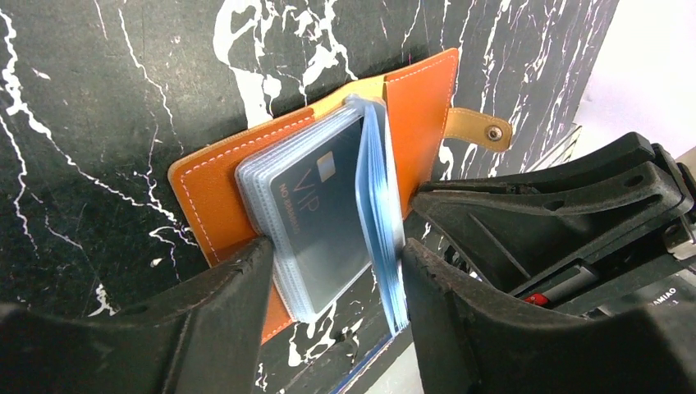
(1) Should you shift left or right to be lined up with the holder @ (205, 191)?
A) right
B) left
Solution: B) left
